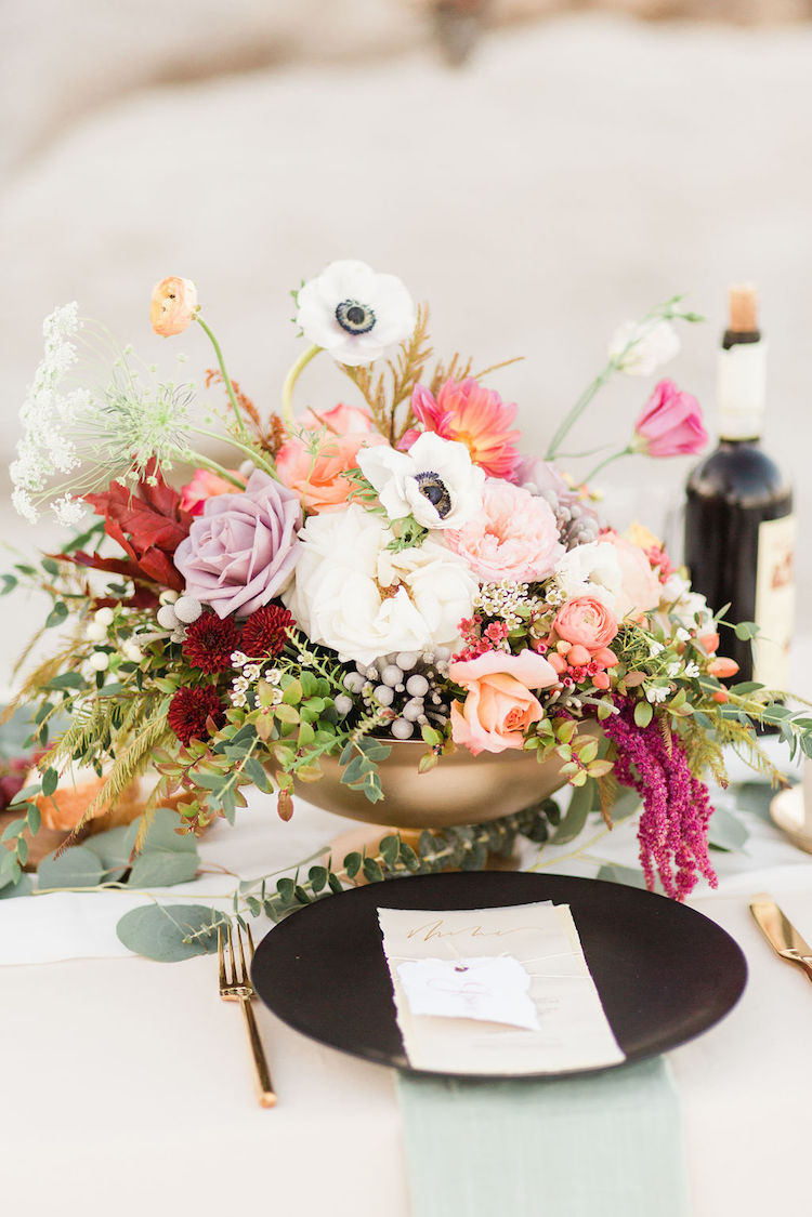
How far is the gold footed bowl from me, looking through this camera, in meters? 1.002m
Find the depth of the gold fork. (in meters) 0.948m
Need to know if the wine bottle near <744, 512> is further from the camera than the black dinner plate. yep
